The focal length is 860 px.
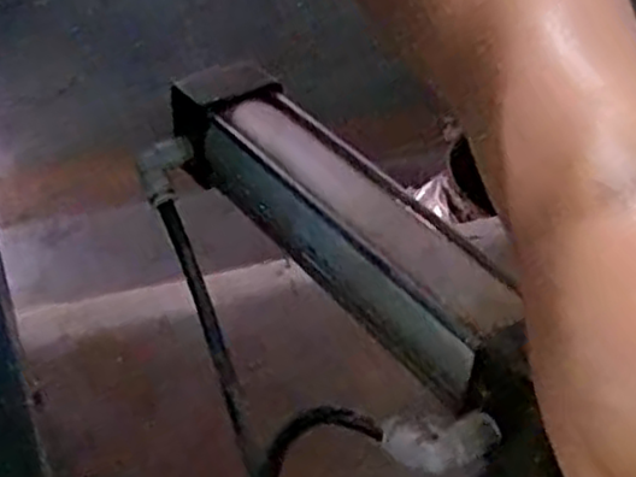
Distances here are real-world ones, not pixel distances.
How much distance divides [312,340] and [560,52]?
1.652ft

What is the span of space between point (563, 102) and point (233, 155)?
0.208m

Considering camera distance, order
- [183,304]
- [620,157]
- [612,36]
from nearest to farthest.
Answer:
[620,157]
[612,36]
[183,304]

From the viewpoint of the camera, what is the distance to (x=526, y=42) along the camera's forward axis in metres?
0.241

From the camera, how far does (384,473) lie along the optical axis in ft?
1.784

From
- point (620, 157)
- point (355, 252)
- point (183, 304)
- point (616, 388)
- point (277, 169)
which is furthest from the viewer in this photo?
point (183, 304)

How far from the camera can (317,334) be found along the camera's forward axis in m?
0.720

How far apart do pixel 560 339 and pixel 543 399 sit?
2.2 centimetres

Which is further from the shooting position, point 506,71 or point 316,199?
point 316,199

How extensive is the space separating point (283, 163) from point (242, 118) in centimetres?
3.9

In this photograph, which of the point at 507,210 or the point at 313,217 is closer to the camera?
the point at 507,210

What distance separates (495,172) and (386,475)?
0.354 m

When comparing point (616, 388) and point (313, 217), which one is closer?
point (616, 388)

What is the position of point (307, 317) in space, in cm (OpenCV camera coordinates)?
(-0.9, 6.7, 72.6)

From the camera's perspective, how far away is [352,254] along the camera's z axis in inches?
13.99

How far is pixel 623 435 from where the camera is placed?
0.185 m

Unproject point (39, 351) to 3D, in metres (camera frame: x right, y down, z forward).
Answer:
(-0.199, 0.080, 0.615)

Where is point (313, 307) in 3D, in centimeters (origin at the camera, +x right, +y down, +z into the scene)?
(-0.4, 5.9, 72.9)

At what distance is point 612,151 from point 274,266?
537 mm

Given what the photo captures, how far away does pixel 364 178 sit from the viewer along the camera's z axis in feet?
1.271

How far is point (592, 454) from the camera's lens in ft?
0.660

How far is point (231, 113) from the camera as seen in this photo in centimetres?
41.6

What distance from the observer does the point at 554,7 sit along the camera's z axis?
247mm
